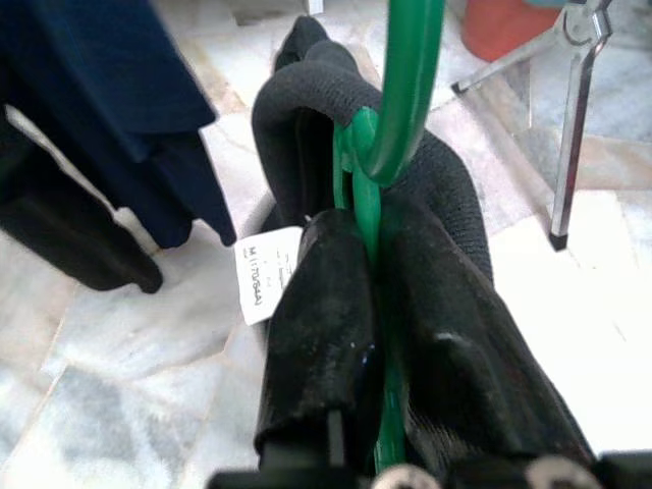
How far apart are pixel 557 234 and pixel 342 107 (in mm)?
816

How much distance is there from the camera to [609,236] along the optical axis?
809mm

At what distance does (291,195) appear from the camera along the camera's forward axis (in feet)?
0.553

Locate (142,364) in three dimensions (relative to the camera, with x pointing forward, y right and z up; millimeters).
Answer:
(720, -321, -217)

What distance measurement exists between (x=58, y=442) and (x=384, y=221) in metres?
0.814

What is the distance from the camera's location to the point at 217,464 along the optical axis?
0.648 m

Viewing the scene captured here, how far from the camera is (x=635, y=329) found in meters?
0.730

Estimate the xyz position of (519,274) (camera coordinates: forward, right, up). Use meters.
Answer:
(0.776, 0.368, -0.064)

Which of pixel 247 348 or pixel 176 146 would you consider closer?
pixel 176 146

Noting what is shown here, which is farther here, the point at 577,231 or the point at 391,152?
the point at 577,231

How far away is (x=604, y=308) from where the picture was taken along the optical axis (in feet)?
2.452

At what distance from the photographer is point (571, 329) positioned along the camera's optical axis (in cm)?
73.2

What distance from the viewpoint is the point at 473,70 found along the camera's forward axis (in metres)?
1.006

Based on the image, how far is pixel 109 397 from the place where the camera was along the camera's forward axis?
69.8 cm

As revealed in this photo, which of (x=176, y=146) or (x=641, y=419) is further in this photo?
(x=641, y=419)

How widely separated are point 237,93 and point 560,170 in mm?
718

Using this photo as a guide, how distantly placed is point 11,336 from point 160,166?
594 millimetres

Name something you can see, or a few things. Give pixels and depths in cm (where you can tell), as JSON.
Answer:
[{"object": "green hanger", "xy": [406, 92]}, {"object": "black garment", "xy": [448, 173], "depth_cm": 11.3}]
